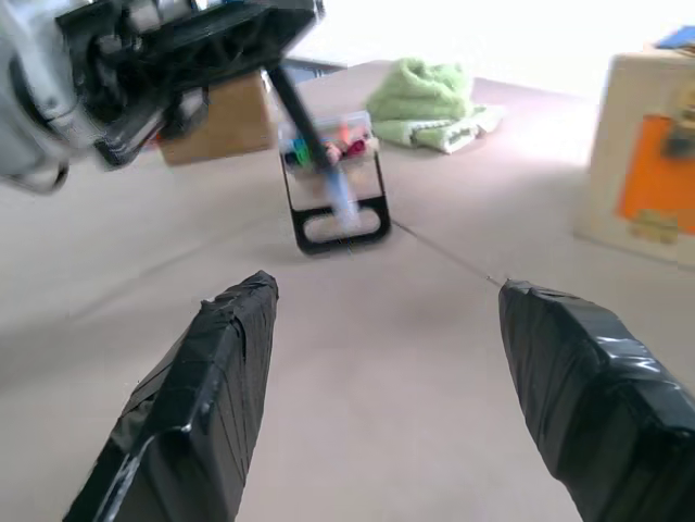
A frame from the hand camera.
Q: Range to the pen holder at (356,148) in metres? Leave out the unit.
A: 0.325
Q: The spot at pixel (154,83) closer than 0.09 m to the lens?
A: no
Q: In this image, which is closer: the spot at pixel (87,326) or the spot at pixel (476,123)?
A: spot at pixel (87,326)
